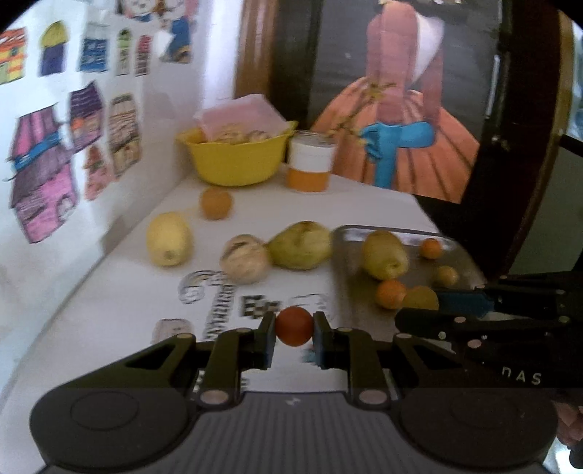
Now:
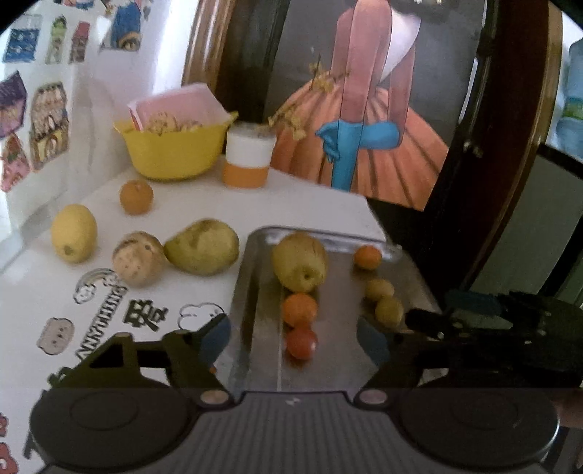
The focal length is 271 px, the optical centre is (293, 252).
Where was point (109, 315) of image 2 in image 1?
[226, 311]
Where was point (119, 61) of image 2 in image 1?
[177, 73]
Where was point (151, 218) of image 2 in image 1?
[232, 222]
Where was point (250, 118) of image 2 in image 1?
hidden
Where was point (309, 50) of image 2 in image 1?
[344, 57]
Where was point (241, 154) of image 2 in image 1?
[305, 161]
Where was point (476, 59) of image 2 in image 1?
[496, 56]
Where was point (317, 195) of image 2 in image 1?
[372, 196]
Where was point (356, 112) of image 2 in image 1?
[393, 114]
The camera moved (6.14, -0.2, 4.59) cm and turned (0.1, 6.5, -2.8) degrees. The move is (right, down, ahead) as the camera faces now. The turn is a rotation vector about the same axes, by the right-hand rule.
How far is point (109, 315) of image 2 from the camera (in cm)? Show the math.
Match in image 1: (226, 311)
Lens distortion: too large to triangulate
Depth: about 18.1 cm
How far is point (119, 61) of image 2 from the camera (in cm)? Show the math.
Match in image 1: (177, 73)
Lens distortion: too large to triangulate
Depth: about 28.7 cm
